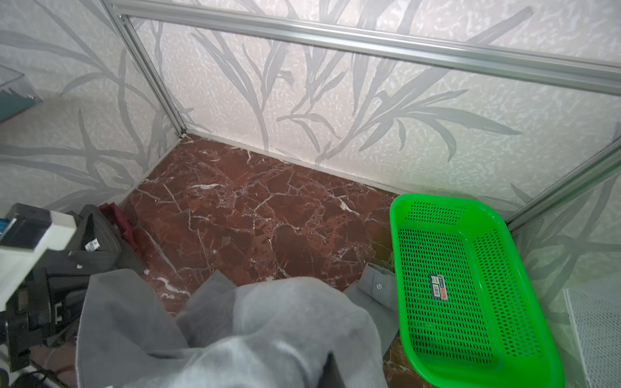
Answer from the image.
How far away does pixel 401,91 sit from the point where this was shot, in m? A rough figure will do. Close to 0.51 m.
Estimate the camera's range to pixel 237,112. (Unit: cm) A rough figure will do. 75 cm or so.
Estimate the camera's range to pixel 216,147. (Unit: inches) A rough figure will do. Depth: 33 in.
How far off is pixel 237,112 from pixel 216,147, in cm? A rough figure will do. Approximately 16 cm.
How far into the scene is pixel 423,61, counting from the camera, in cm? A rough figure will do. About 42 cm from the camera.
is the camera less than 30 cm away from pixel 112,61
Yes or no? No
